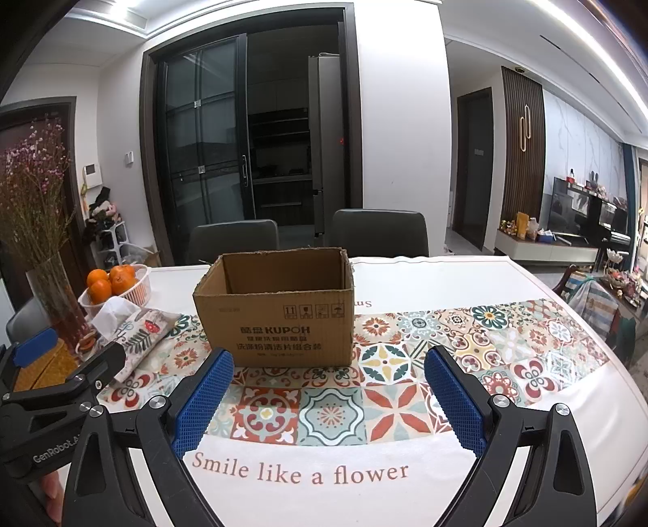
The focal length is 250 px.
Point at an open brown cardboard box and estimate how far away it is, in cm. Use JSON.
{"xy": [277, 309], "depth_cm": 33.3}
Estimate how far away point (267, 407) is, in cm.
32.3
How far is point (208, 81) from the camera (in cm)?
116.5
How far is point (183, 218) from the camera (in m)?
1.648
